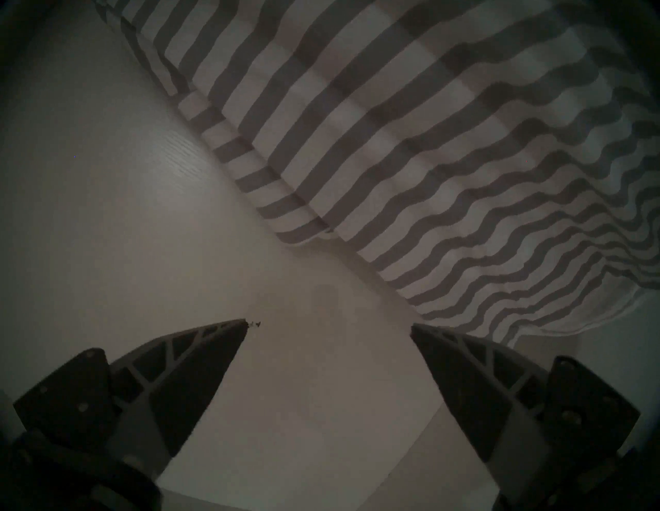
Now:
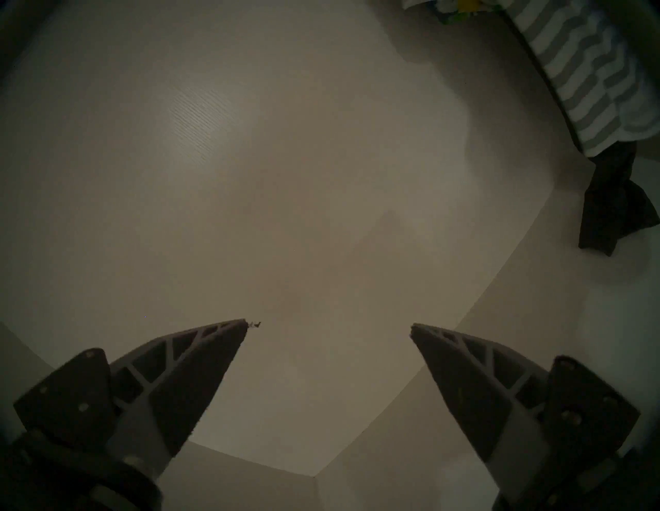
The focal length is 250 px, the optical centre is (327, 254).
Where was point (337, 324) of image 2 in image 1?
[360, 383]
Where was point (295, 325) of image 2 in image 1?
[322, 391]
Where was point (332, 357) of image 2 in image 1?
[358, 413]
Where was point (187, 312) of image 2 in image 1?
[220, 394]
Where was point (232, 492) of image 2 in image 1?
out of view
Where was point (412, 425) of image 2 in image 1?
[436, 461]
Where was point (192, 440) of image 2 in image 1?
[232, 503]
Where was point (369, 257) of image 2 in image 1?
[384, 318]
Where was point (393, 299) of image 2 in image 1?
[408, 352]
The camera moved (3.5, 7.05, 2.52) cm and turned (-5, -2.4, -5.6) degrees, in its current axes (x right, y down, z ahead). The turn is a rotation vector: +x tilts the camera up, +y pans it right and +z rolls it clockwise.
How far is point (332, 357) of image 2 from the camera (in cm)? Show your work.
Same point in image 1: (358, 413)
Lens distortion: too large to triangulate
Depth ≈ 39.0 cm
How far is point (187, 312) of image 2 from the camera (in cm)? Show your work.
Same point in image 1: (220, 394)
Lens distortion: too large to triangulate
Depth ≈ 30.9 cm
